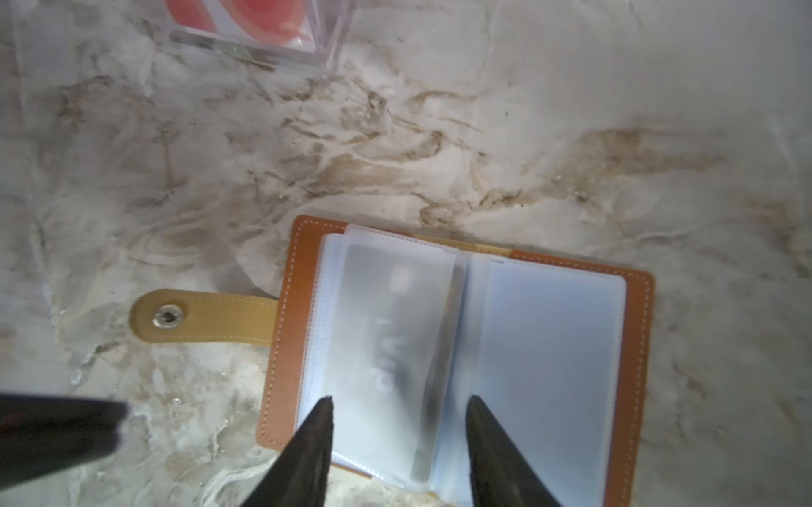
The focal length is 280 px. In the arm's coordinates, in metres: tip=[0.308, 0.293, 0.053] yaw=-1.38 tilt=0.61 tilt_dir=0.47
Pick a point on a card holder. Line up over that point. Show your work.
Card holder: pixel (637, 351)
Where the gripper would land: (409, 383)
Gap right in the picture ≈ 0.091 m
Gap up in the picture ≈ 0.014 m
Picture right, in the arm's axes = (cos(yaw), sin(yaw)) = (cos(-1.38), sin(-1.38)) = (0.190, -0.982)
Picture up, in the arm's axes = (-sin(yaw), cos(yaw)) = (0.982, 0.190)
Move = gap right × picture right + gap up × picture up = 0.091 × (0.190, -0.982) + 0.014 × (0.982, 0.190) = (0.031, -0.087) m
New position = tip + move = (0.308, 0.293) + (0.031, -0.087) = (0.339, 0.206) m
Distance to move = √(0.031² + (-0.087)²) = 0.092 m
Already lined up (within 0.02 m)? 0.092 ≥ 0.02, so no
